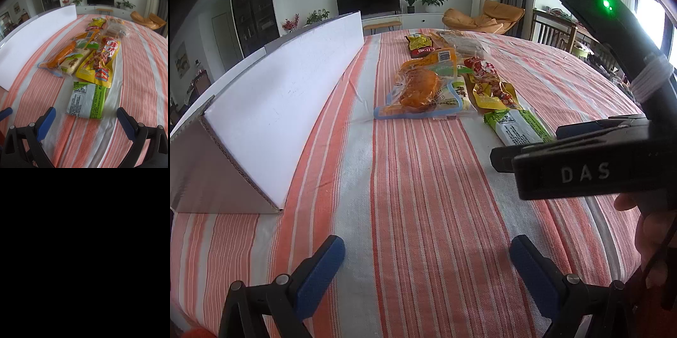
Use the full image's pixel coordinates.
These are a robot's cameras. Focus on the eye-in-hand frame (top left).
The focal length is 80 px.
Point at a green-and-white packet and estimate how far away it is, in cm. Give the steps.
Location: (86, 100)
Edges: (83, 118), (89, 83)
Size in pixels = √((89 − 83)² + (118 − 83)²) = 36 px
Actual size ≈ 5.3 cm
Distance from the camera = focal length × actual size / size in pixels = 80 × 5.3 / 36 = 11.8 cm
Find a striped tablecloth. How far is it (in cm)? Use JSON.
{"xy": [144, 80], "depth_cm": 13.6}
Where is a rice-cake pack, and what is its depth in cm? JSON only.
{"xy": [73, 60], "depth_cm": 14.7}
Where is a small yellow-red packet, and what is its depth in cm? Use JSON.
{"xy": [96, 24], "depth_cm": 24.5}
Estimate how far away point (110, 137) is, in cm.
9.6
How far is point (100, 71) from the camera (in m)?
0.136
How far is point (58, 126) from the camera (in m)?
0.108
